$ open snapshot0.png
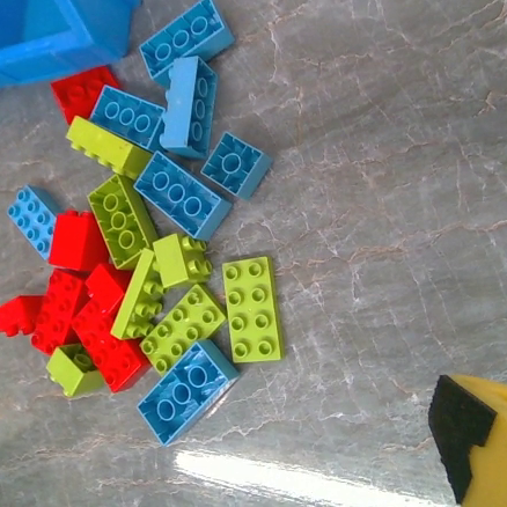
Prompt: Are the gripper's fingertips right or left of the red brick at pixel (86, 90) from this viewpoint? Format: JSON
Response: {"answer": "right"}

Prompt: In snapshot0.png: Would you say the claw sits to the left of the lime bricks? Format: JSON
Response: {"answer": true}

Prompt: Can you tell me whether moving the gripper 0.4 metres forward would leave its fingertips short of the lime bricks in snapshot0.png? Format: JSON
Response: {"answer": false}

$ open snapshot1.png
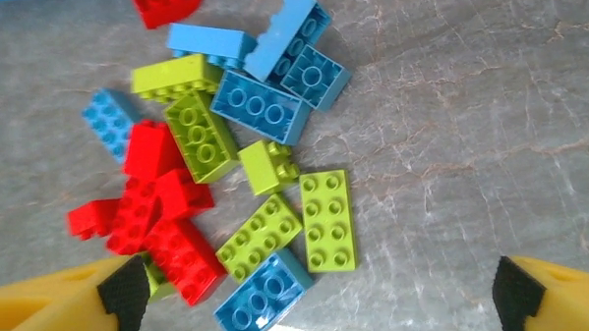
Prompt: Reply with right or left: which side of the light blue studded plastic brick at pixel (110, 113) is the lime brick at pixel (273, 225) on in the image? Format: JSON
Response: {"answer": "right"}

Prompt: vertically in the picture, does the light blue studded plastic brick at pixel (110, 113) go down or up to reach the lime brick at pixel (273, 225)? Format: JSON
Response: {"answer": "down"}

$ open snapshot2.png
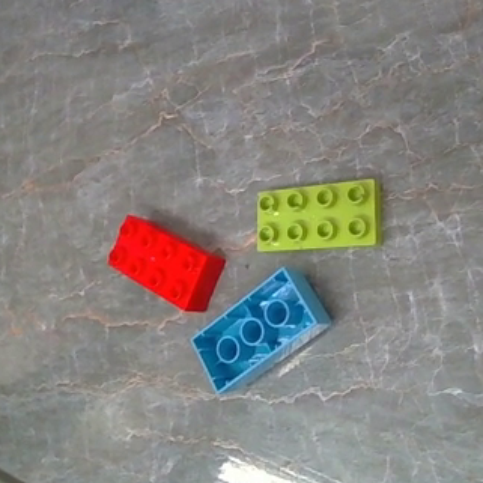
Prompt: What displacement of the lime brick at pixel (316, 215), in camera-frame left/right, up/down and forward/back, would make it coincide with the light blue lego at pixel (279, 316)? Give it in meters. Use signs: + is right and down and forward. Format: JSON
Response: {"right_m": -0.019, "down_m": 0.049, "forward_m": -0.005}

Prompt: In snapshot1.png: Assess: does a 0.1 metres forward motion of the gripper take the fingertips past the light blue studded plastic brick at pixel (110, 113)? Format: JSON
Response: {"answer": false}

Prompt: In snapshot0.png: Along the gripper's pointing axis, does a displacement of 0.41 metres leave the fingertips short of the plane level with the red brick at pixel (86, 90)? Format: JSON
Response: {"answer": false}

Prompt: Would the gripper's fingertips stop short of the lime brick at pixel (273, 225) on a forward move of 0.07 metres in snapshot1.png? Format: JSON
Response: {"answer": true}

